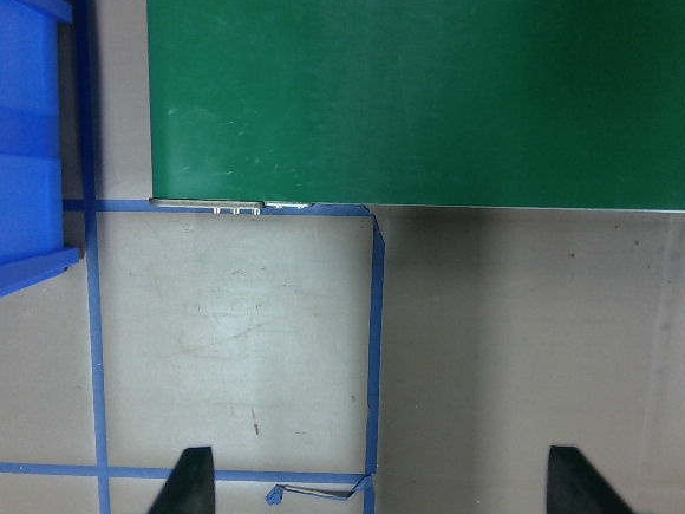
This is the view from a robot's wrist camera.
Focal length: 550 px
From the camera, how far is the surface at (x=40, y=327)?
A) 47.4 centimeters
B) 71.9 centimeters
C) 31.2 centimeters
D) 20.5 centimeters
A
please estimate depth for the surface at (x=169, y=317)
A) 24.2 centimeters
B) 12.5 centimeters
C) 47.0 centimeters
C
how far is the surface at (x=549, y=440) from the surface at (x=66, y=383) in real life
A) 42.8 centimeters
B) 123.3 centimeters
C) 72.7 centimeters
A
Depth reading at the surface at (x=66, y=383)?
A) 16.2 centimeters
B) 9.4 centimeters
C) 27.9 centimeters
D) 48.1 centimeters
D
